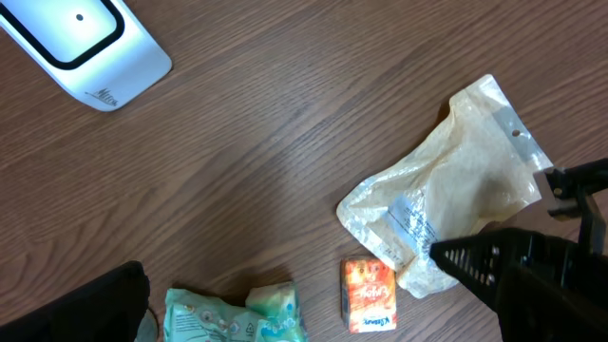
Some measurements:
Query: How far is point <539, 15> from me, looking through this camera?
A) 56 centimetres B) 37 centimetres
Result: B)
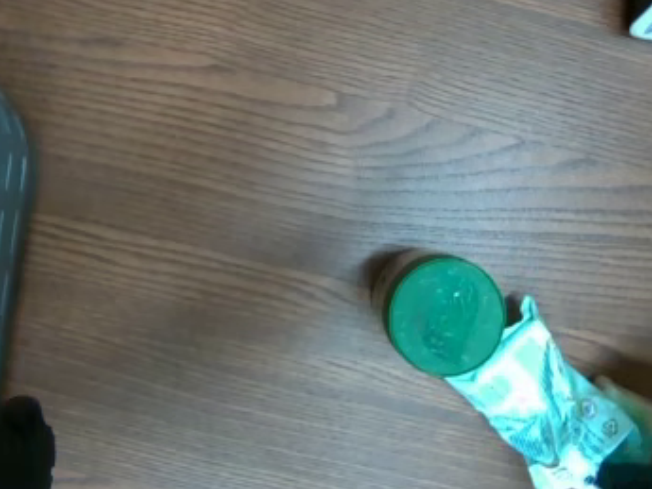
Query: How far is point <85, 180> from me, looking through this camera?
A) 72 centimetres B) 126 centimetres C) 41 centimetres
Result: C)
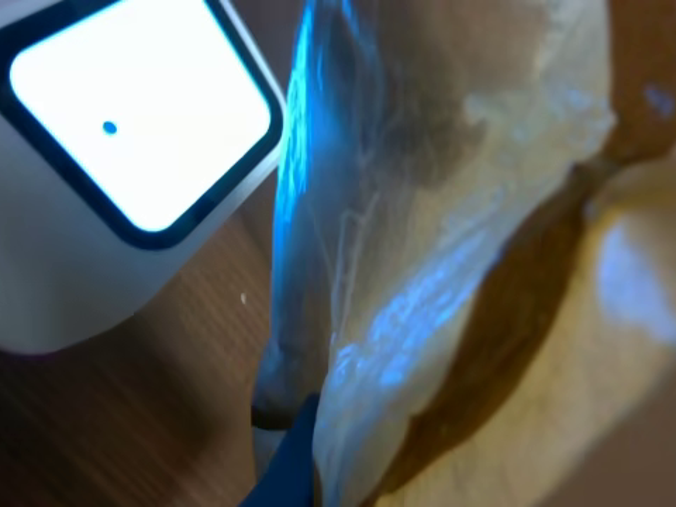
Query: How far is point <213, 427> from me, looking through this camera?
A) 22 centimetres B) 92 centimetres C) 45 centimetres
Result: A)
